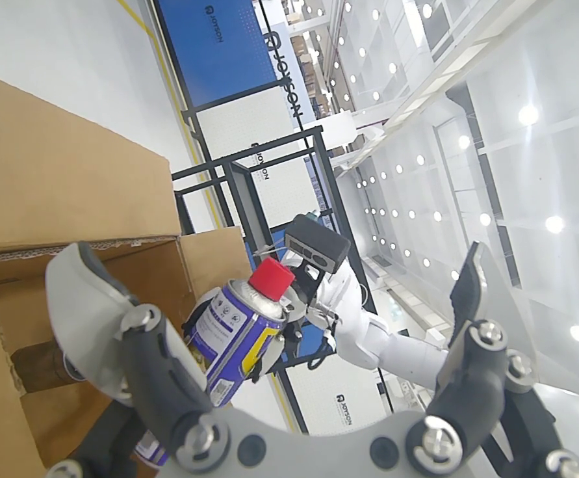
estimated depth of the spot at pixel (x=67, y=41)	1.67 meters
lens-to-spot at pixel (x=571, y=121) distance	3.68 meters
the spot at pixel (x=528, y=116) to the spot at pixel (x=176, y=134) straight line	4.96 meters
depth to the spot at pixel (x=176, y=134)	2.82 meters
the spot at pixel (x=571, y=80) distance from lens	3.61 meters
